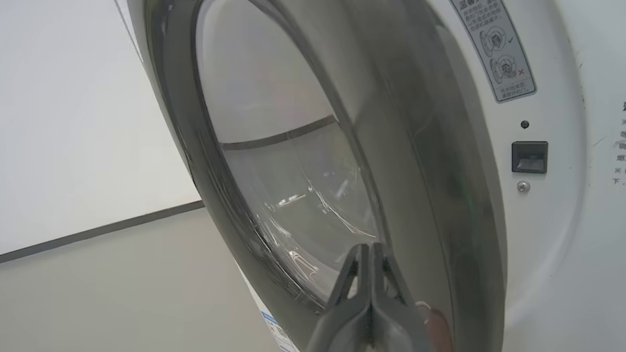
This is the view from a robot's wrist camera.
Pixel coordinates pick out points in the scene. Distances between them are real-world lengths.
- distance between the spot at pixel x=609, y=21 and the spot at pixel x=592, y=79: 1.0 inches.
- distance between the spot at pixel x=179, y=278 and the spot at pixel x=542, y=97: 43.4 inches.
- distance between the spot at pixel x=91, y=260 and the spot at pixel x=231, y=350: 36.8 inches.
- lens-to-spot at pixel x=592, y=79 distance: 5.6 inches.
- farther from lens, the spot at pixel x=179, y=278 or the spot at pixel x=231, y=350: The spot at pixel x=179, y=278.
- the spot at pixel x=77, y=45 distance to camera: 51.6 inches.
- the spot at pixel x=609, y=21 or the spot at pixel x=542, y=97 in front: The spot at pixel x=609, y=21.
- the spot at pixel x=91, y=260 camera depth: 54.4 inches.
